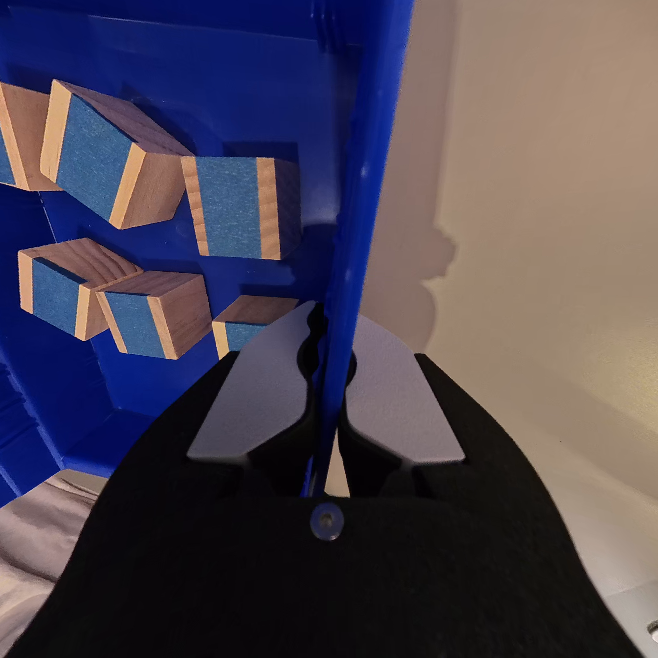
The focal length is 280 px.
Looking through the camera, the point at column 529, row 99 is about 4.5 inches away.
The point at column 308, row 401 has a depth from the camera of 3.0 inches.
When the point at column 181, row 239 and the point at column 527, row 4 are compared by distance to the camera, the closer is the point at column 527, row 4.
The distance between the camera and the point at column 409, row 230 comes out to 5.8 inches.
From the lens, the point at column 39, row 410 is about 7.4 inches away.
